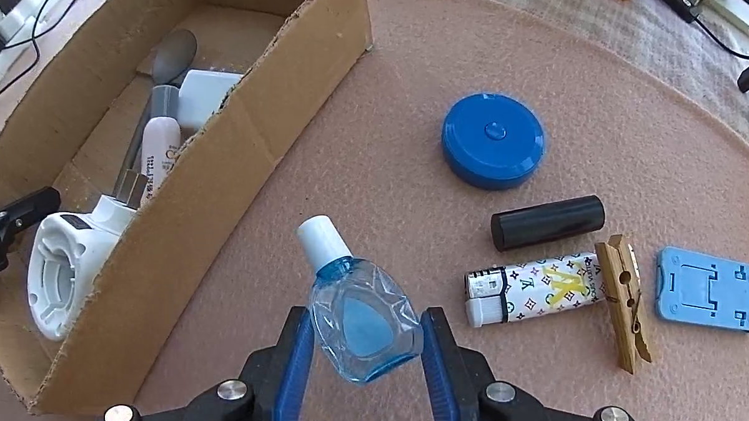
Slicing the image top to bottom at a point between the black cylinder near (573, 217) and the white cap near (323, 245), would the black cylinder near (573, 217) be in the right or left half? right
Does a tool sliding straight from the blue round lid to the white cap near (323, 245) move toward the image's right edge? no
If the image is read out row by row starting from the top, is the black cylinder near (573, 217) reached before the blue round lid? no
